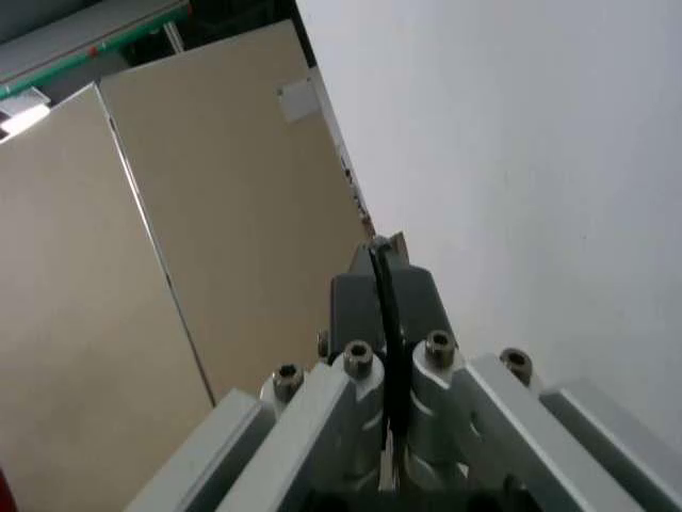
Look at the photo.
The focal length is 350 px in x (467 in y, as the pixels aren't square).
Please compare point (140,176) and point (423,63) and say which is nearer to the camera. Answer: point (423,63)
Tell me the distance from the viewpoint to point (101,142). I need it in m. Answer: 2.06
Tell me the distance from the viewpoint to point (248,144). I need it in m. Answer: 2.27
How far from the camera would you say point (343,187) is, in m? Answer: 2.37
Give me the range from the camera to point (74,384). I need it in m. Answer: 2.05
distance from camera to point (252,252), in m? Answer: 2.21
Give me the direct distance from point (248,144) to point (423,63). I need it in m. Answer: 2.00
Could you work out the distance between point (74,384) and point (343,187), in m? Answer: 1.90
